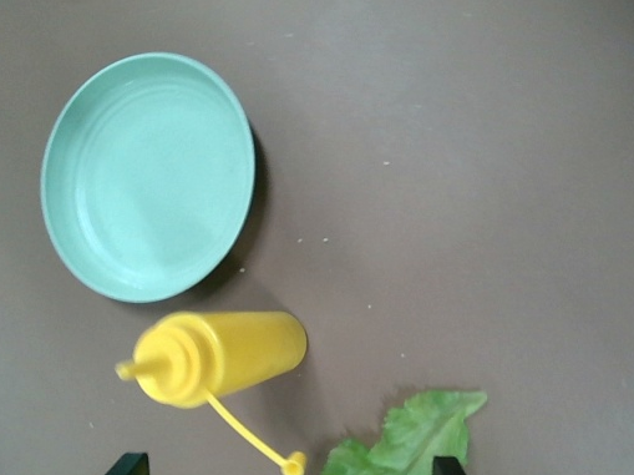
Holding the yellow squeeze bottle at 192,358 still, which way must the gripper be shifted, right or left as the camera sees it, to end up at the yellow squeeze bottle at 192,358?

Left.

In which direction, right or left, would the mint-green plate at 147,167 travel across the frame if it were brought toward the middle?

Right.

